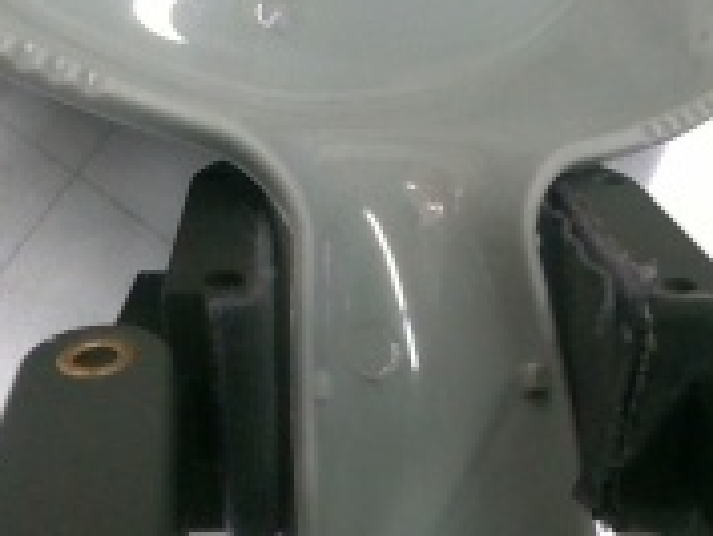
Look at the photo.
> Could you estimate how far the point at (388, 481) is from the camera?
8.9 cm from the camera.
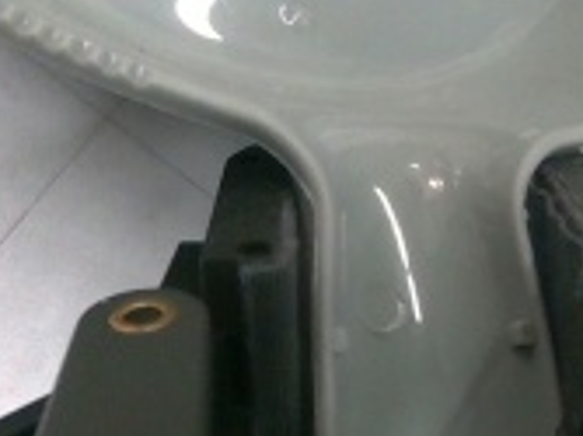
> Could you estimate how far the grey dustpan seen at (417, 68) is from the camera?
13.4 cm from the camera.
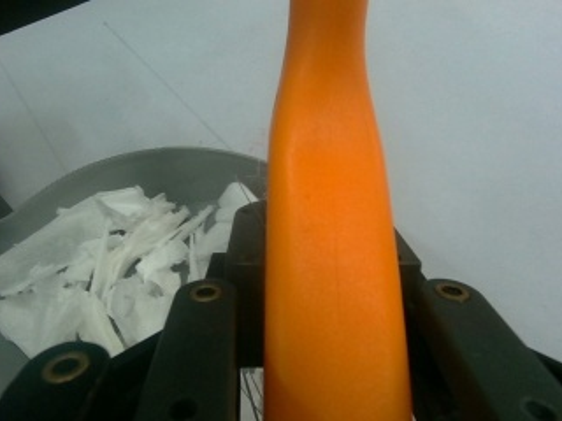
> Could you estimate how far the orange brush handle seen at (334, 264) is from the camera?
7.2 cm from the camera.
